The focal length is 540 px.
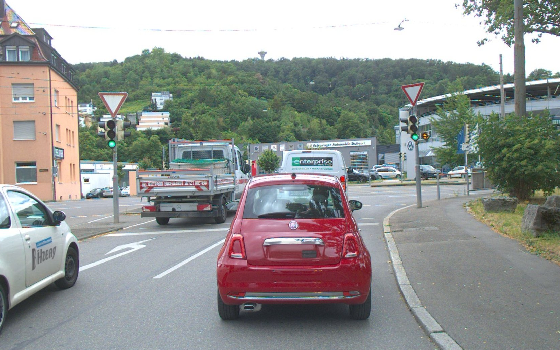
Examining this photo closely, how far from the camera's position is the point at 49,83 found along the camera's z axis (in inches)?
1940

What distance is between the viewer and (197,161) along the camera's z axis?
16.4m

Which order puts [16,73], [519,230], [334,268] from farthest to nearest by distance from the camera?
1. [16,73]
2. [519,230]
3. [334,268]

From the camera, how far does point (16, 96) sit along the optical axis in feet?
160

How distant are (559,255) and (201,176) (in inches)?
411

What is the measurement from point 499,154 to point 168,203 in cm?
999

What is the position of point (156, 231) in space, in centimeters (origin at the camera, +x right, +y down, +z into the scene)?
(-324, 141, 1439)

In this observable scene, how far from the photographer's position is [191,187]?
14.1 m

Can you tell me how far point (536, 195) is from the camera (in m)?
18.3

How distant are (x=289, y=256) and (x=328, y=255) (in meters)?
0.37

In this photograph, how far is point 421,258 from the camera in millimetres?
8704

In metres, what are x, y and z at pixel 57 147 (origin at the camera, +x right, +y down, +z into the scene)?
(-20.83, -2.43, 51.17)

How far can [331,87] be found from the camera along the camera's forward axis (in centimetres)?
3533

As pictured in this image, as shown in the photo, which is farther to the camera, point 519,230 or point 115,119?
point 115,119

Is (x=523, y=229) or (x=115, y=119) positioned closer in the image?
(x=523, y=229)

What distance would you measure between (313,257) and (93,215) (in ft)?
52.2

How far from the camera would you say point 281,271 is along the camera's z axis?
203 inches

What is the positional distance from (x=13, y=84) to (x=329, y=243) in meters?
50.1

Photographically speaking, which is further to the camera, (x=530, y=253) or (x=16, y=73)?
(x=16, y=73)

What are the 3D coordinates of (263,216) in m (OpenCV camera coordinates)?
(-0.16, 0.39, 5.32)

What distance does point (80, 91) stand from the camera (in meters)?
62.8

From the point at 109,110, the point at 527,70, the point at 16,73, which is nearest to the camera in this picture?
the point at 109,110

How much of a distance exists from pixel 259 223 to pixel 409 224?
8125 millimetres
